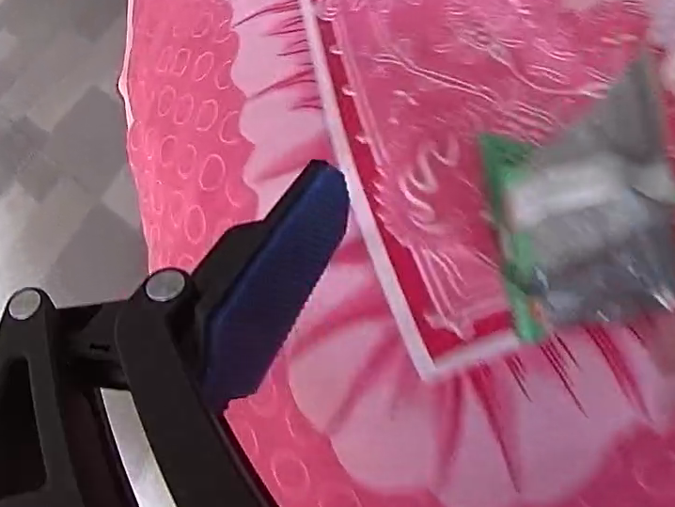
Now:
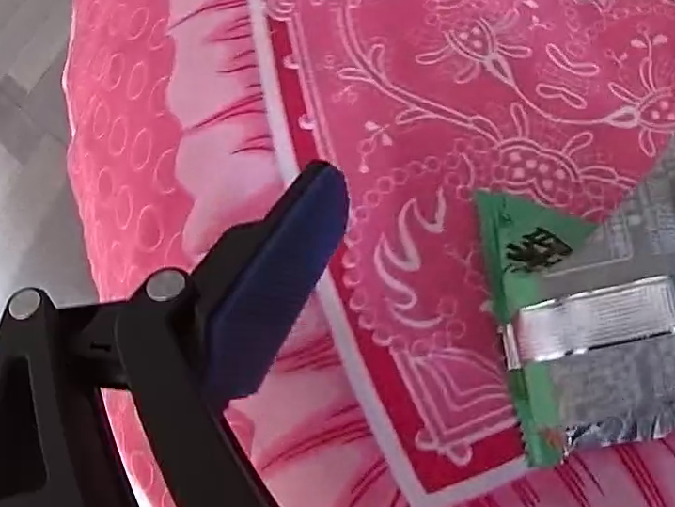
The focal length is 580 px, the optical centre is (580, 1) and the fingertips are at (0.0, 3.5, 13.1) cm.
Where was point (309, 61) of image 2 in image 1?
[350, 49]
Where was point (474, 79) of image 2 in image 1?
[480, 61]
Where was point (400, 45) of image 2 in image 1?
[421, 39]
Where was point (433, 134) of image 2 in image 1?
[448, 98]
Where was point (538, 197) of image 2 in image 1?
[527, 142]
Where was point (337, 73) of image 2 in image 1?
[373, 58]
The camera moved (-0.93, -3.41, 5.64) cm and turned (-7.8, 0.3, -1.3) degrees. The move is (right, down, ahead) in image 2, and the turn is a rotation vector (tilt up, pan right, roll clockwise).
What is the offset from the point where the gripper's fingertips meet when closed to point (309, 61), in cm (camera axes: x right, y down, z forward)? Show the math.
Same point in image 1: (350, 49)
Lens distortion: large, but it has little effect on this depth
Without the rotation = (350, 49) rotated by (7.8, -0.3, 1.3) degrees = (347, -35)
Disparity in y = -35 - 61 = -96 px
Pixels from centre = -35 - 1 = -36 px
Depth = (focal length * move down - pixels from centre * move ahead) / disparity = (580 * (-3.41) - (-36) * 5.64) / (-96) = (-1977.8 - (-203.04)) / (-96) = -1774.76 / (-96) = 18.5 cm
Right of the camera ≈ -9.4 cm
Down from the camera ≈ 2.1 cm
Offset = (right, down, depth) - fingertips = (-9.4, 2.1, 18.5) - (0.0, 3.5, 13.1) = (-9.4, -1.4, 5.4) cm
If I closed now, would that point be between the fingertips? no
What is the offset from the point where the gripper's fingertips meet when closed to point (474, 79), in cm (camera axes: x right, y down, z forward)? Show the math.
Same point in image 1: (480, 61)
Lens distortion: small
Without the rotation = (480, 61) rotated by (7.8, -0.3, 1.3) degrees = (477, -20)
Disparity in y = -20 - 79 = -99 px
Pixels from centre = -20 - 1 = -21 px
Depth = (focal length * move down - pixels from centre * move ahead) / disparity = (580 * (-3.41) - (-21) * 5.64) / (-99) = (-1977.8 - (-118.44)) / (-99) = -1859.36 / (-99) = 18.8 cm
Right of the camera = (x - centre x) * depth / focal length = (474 - 580) * 18.8 / 580 = -3.4 cm
Down from the camera = (y - centre y) * depth / focal length = (79 - 1) * 18.8 / 580 = 2.5 cm
Offset = (right, down, depth) - fingertips = (-3.4, 2.5, 18.8) - (0.0, 3.5, 13.1) = (-3.4, -1.0, 5.7) cm
If I closed now, would that point be between the fingertips? no
